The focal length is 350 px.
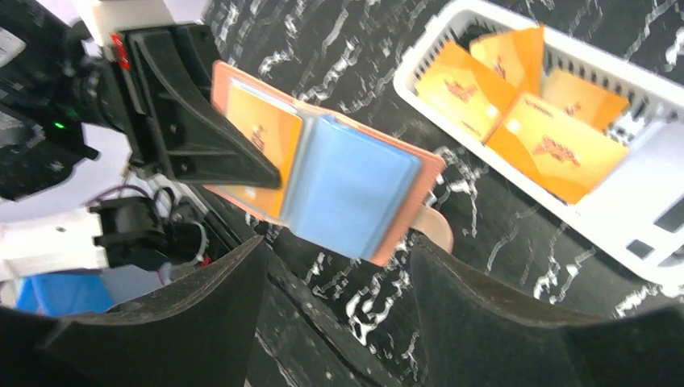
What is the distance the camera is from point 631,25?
27.8 cm

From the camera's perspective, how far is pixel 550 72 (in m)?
0.301

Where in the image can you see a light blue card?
(351, 193)

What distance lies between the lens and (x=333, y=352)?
0.385m

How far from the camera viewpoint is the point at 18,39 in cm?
21.6

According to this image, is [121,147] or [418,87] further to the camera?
[121,147]

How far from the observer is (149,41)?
0.193m

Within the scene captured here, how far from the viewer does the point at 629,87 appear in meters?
0.245

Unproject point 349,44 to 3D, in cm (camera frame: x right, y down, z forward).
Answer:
(0.9, -19.3, 44.2)

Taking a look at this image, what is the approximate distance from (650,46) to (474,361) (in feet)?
1.060

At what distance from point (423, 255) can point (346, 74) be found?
35.7 centimetres

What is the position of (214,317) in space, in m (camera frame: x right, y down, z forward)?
(-0.032, 0.030, 0.086)

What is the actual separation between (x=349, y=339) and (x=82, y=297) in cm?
54.9

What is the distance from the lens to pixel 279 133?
0.165 meters

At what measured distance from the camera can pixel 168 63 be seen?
19.5 centimetres

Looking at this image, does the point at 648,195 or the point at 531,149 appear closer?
the point at 648,195

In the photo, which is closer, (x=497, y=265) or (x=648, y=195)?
(x=648, y=195)

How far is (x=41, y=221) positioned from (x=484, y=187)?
47.8 centimetres
